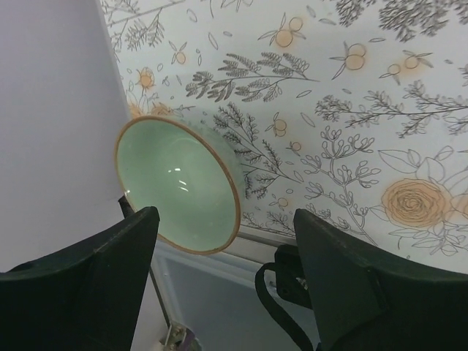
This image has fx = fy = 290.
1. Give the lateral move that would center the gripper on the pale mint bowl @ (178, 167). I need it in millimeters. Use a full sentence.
Relative to the jaws, the side-to-side position of the pale mint bowl @ (178, 167) is 45 mm left.
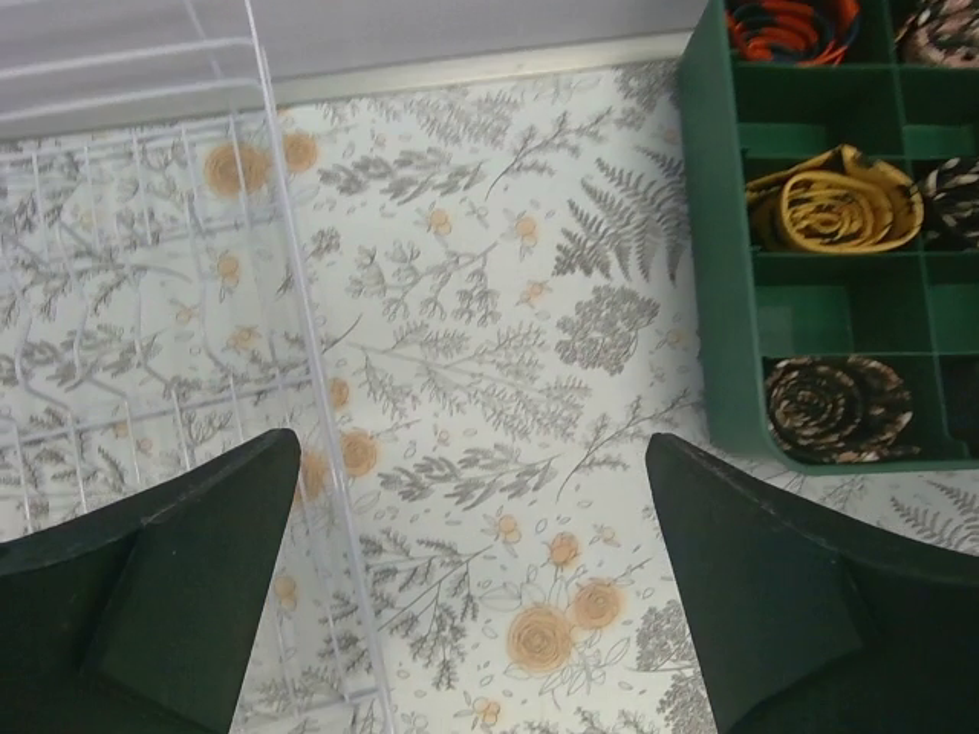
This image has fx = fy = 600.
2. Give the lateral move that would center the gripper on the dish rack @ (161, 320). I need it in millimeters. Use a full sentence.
Relative to the jaws, the side-to-side position of the dish rack @ (161, 320) is 198 mm left.
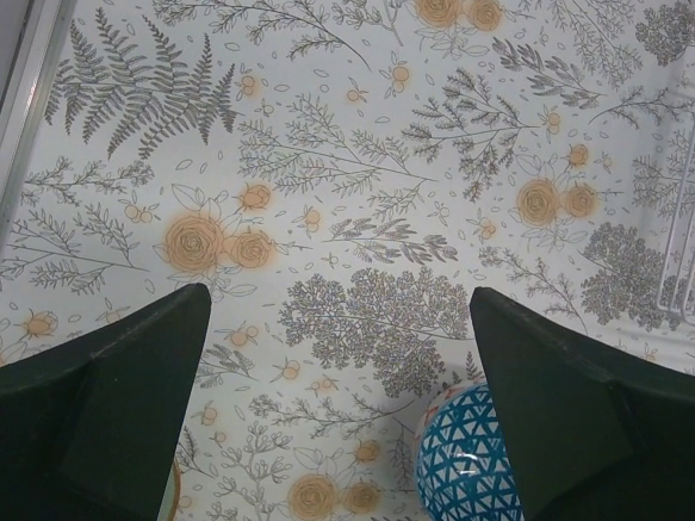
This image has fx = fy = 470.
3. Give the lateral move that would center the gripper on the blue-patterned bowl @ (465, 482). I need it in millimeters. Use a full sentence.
Relative to the jaws, the side-to-side position of the blue-patterned bowl @ (465, 482) is 79 mm right.
